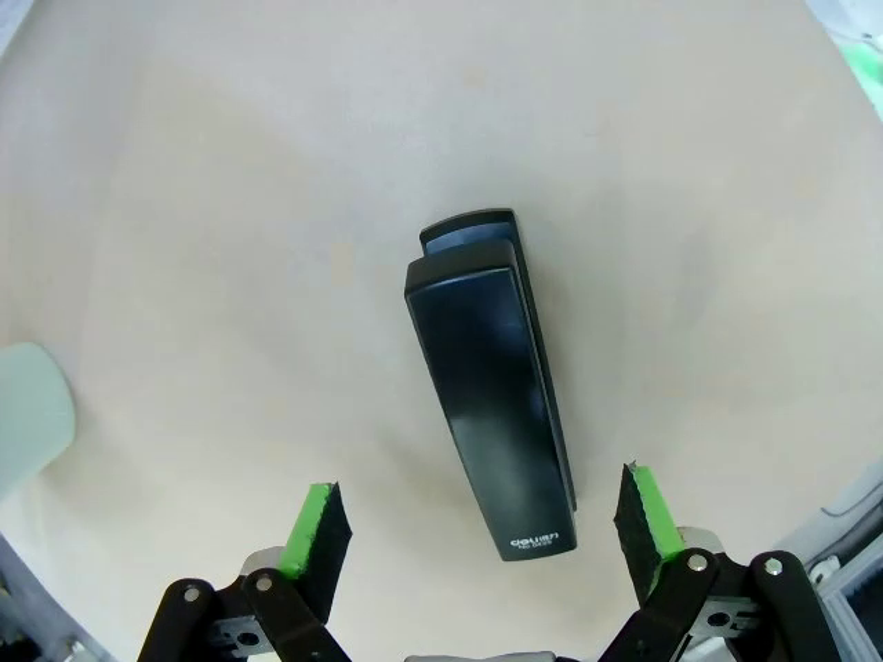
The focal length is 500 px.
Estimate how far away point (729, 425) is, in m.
0.184
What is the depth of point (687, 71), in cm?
14.9
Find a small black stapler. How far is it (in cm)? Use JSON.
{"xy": [484, 400], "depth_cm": 12.9}
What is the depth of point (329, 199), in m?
0.177
